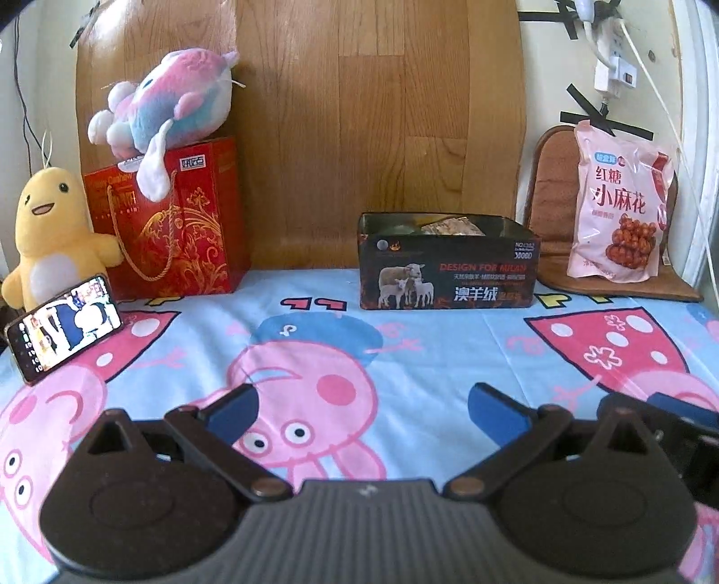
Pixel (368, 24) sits 12.7 inches from the camera.
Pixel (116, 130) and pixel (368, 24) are 13.8 inches apart.
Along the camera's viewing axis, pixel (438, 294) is 13.8 inches out.
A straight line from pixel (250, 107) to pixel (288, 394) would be 15.3 inches long.
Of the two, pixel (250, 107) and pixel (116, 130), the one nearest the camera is pixel (116, 130).
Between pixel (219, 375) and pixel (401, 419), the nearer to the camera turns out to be pixel (401, 419).
